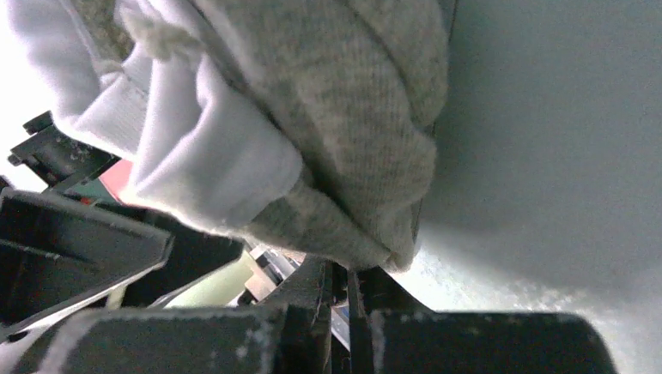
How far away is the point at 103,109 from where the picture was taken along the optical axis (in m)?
0.067

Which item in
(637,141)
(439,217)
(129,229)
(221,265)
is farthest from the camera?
(221,265)

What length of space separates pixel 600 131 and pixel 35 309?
0.227m

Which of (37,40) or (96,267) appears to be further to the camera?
(96,267)

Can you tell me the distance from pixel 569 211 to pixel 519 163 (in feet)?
0.037

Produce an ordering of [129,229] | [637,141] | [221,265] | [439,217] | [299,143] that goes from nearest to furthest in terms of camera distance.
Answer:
[637,141], [299,143], [439,217], [129,229], [221,265]

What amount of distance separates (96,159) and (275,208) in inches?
19.20

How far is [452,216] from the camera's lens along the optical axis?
0.296 feet

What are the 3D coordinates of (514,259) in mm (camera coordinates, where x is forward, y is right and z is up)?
(81, 41, -16)

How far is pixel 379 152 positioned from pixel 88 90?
0.056 m

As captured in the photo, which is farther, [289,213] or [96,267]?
[96,267]

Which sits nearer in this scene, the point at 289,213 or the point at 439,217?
the point at 289,213

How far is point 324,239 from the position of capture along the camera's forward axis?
77mm

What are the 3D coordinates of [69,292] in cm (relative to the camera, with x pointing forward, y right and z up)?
(17.4, -12.2, -4.9)

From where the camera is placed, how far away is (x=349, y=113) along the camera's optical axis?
5.7 centimetres

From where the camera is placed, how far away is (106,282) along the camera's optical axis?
170 millimetres

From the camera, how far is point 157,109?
0.057 m

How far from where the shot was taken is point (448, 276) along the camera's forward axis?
0.382 ft

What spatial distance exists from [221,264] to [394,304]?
169 millimetres

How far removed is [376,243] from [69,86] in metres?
0.069

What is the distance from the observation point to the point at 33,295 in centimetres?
17.6

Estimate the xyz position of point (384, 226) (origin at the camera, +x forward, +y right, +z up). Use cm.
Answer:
(8.2, 1.2, -0.9)

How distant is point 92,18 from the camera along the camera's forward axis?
0.073m
